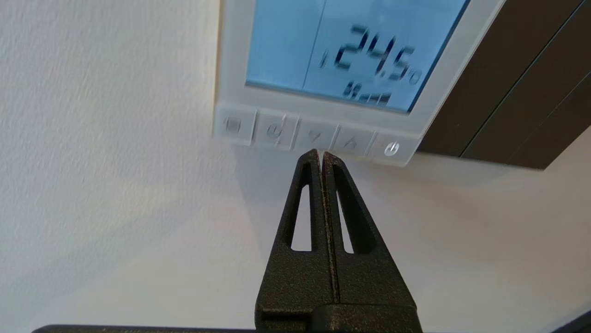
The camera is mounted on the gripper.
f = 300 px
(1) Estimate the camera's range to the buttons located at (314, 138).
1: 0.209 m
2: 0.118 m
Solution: 2
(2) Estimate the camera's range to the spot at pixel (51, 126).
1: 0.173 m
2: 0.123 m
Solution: 2
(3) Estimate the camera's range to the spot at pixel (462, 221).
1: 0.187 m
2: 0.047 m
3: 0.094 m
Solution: 1
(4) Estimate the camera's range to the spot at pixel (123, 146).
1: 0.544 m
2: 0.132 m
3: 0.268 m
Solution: 2
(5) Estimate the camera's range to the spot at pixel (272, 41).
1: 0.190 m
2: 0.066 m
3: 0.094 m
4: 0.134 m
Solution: 3
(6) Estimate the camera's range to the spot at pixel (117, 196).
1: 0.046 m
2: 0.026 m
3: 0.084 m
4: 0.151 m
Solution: 4
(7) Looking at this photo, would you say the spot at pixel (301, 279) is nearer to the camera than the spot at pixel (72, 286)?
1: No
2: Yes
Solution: 2
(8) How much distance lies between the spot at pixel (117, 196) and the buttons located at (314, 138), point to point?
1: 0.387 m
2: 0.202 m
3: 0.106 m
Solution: 3
